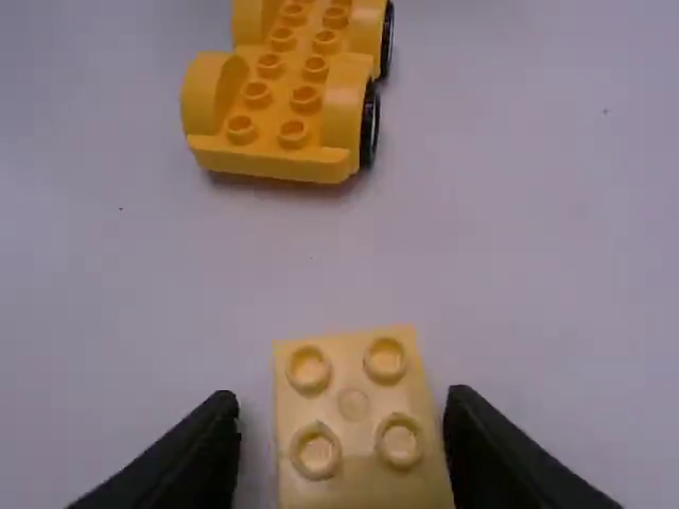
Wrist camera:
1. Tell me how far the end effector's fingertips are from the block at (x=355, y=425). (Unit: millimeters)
9 mm
